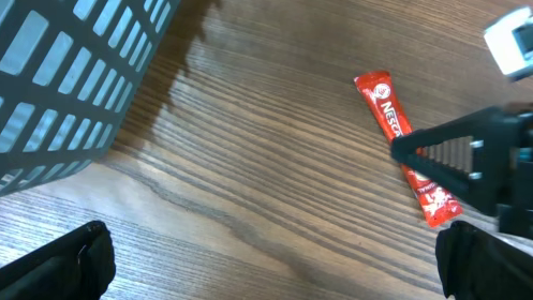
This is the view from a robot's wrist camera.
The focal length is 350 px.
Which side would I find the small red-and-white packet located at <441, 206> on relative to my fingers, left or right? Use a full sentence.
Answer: In the photo, the small red-and-white packet located at <441, 206> is found to the right of the gripper.
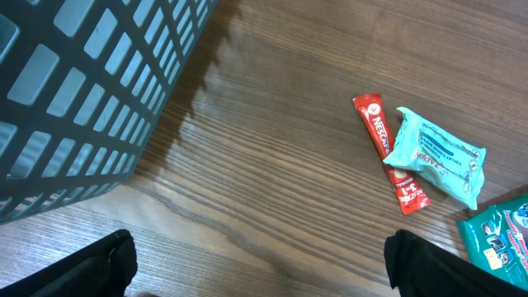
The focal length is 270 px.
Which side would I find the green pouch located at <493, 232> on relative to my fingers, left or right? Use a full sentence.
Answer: In the photo, the green pouch located at <493, 232> is found to the right of the gripper.
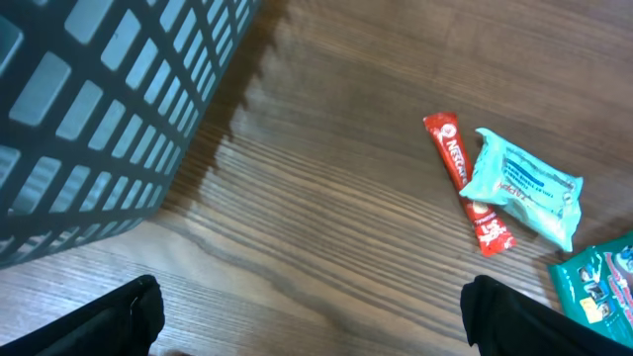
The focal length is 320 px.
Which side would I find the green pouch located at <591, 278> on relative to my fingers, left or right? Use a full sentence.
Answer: In the photo, the green pouch located at <591, 278> is found to the right of the gripper.
